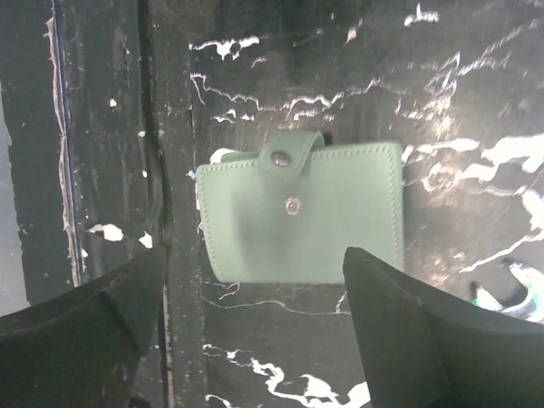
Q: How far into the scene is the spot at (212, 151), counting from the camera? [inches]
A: 9 inches
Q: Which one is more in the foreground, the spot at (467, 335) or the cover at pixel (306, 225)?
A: The spot at (467, 335)
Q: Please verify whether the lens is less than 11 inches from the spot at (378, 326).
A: Yes
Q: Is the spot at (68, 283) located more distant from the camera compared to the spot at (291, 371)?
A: Yes
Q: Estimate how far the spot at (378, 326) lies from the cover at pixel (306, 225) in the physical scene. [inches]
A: 3 inches
